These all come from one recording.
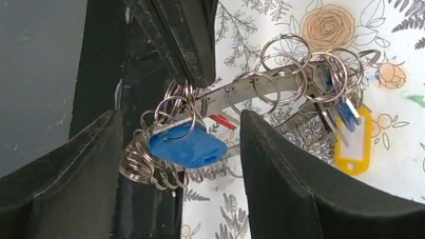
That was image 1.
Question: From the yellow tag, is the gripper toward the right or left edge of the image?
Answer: Left.

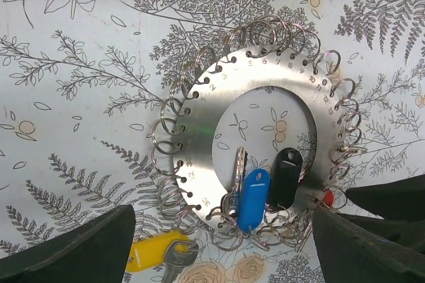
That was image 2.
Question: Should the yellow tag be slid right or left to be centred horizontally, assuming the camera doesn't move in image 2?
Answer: Right.

